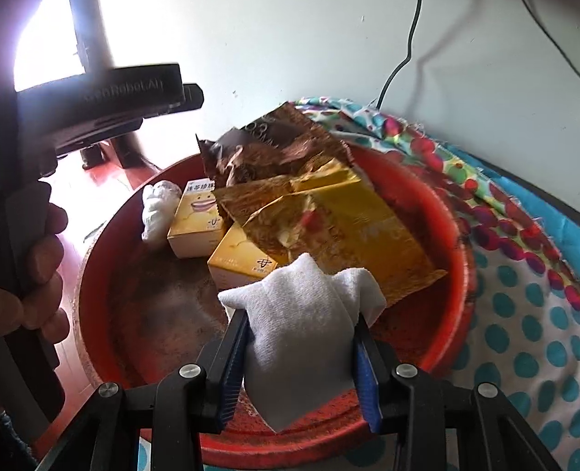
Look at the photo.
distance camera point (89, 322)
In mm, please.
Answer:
175 mm
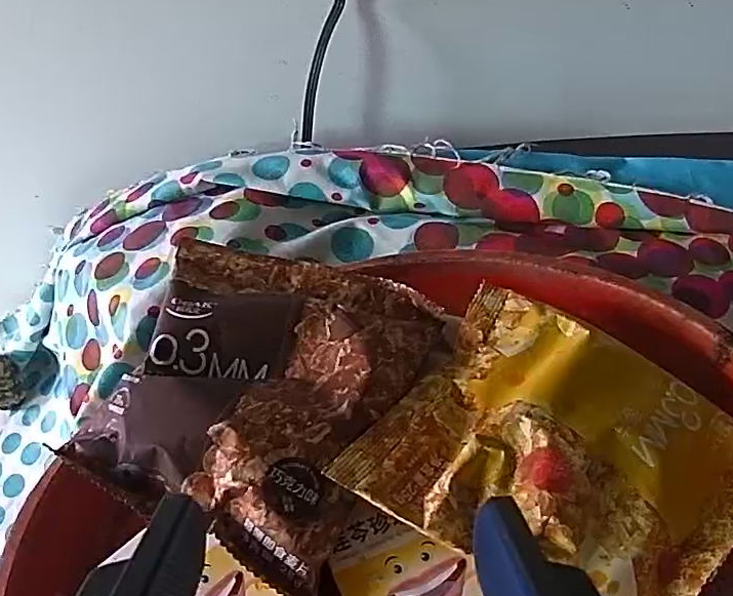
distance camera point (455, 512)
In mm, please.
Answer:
185 mm
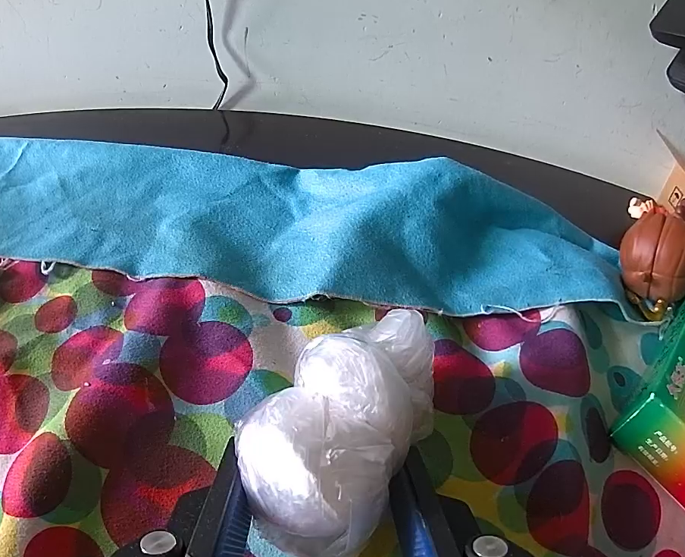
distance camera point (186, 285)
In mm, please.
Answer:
166 mm
